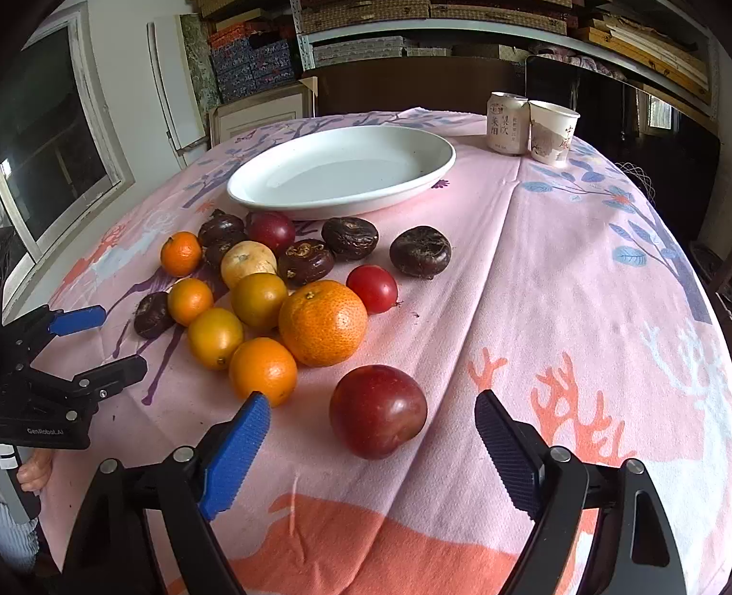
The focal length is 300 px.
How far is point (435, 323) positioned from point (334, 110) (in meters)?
1.26

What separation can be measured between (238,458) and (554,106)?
0.50m

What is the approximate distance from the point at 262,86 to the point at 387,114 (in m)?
1.11

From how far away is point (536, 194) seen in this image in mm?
258

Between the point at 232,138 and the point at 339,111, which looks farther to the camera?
the point at 339,111

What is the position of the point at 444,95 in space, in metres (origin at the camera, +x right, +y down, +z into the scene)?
(0.295, -0.790, 0.917)

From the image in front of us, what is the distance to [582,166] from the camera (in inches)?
11.90

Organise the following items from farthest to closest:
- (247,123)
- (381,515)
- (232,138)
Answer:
(247,123) → (232,138) → (381,515)

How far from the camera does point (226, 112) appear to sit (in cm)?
118.6

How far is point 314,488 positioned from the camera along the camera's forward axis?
0.11m

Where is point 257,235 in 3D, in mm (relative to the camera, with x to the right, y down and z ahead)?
(-84, -49, 216)

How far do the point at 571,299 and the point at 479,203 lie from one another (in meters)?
0.14

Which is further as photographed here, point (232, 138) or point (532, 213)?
point (232, 138)

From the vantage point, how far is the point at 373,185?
0.29 m

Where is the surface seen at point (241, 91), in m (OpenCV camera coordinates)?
(-0.673, -1.122, 1.198)

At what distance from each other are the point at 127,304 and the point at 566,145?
0.56 meters

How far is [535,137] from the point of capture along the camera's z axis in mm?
309

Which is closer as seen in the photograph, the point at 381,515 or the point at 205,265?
the point at 381,515

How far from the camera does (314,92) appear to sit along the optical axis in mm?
1034

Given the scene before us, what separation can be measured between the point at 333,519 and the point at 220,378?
105 mm

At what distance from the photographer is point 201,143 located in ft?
4.20

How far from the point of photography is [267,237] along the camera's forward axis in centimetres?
21.5

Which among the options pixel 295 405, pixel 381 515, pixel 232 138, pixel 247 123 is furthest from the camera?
pixel 247 123
